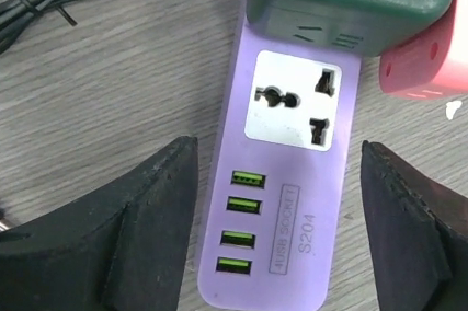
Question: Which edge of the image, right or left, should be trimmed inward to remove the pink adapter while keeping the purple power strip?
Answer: right

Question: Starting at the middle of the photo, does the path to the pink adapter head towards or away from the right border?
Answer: towards

